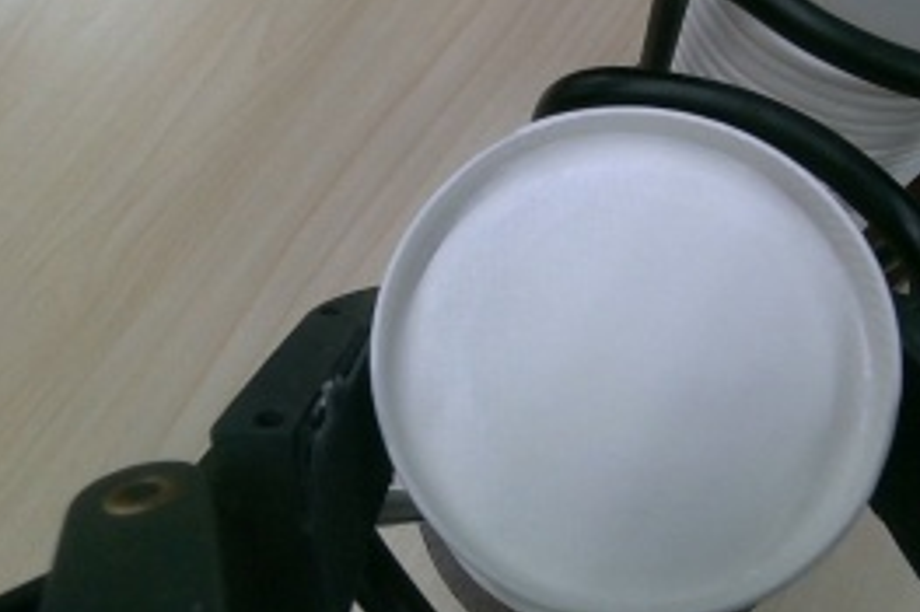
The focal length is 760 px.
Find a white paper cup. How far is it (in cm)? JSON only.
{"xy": [634, 344], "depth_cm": 8.0}
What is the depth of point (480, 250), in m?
0.084
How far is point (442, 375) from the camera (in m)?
0.081
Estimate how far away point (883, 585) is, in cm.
20.9
